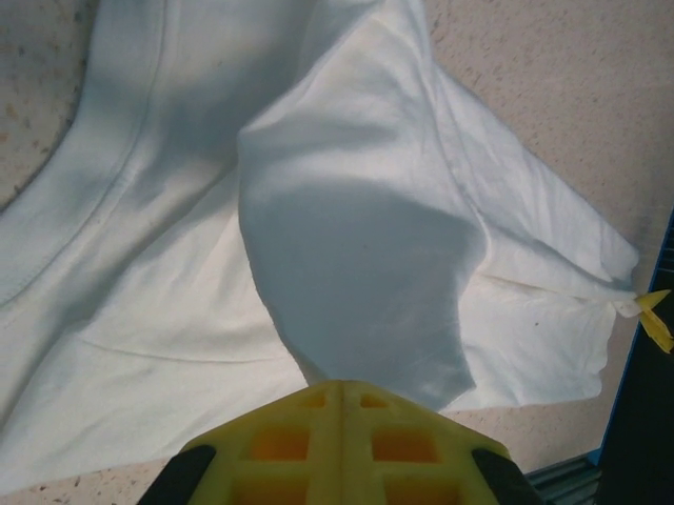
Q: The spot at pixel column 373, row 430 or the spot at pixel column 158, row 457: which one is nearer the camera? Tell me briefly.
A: Looks like the spot at pixel column 373, row 430.
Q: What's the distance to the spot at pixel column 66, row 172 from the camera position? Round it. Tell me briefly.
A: Around 15 centimetres.
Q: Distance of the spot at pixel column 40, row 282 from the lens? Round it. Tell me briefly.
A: Estimated at 15 centimetres.
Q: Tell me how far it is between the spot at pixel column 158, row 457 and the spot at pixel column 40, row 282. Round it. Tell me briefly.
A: approx 10 centimetres
